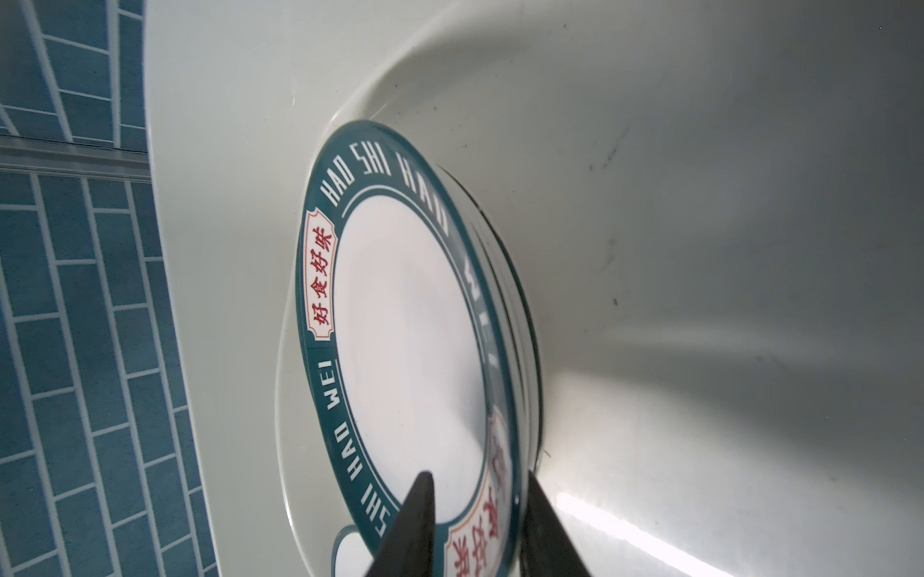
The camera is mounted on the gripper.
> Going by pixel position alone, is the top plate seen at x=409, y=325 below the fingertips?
no
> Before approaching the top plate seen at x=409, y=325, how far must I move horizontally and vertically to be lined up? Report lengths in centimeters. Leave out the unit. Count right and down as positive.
[-2.5, -1.3]
